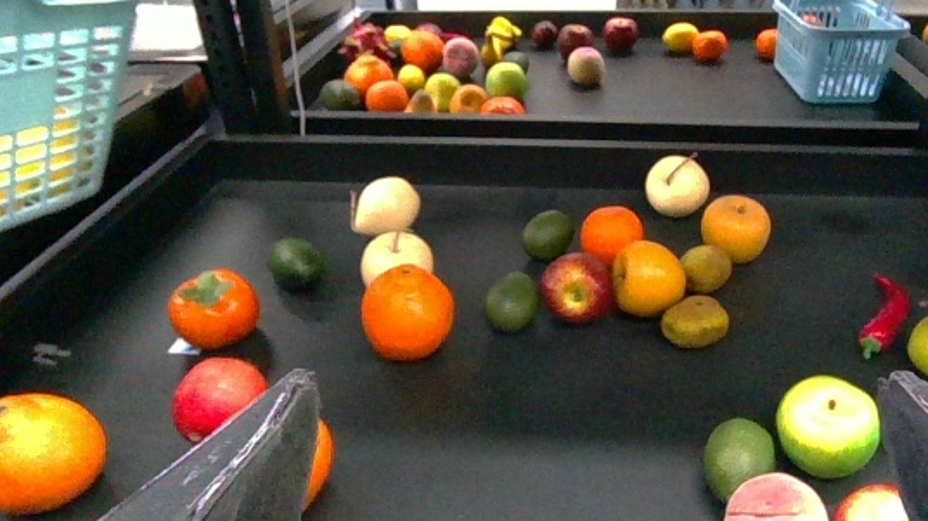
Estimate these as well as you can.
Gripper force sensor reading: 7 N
Determine the physical width of the red apple at x=575, y=288. Measure in mm. Format: JSON
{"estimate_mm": 78}
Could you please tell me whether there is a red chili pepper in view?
Yes, there is a red chili pepper on the right side.
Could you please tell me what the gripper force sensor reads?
It reads 7 N.
Give the depth of the likeliest lemon at x=679, y=38 relative to the camera. Measure in mm. Format: JSON
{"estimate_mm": 1667}
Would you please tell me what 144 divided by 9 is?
144 divided by 9 is 16.
From the likeliest lemon at x=679, y=38, how far is the red apple at x=575, y=288? Measure in mm. Format: JSON
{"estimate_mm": 1115}
How wide do my fingers need to spread to hold the yellow-orange fruit at x=650, y=276? Measure in mm. Format: JSON
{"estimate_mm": 83}
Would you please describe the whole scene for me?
A dark tray or table surface holds scattered produce, including orange, green, red and pale yellow fruits and a red chili pepper. Behind it is another dark surface with more fruit and a light blue basket, and a pale teal basket is partly visible at the upper left. Two dark gripper fingers reach in from the bottom of the view.
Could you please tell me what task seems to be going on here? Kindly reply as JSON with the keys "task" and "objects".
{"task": "picking or sorting produce with a gripper", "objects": "assorted fruits and a chili pepper"}
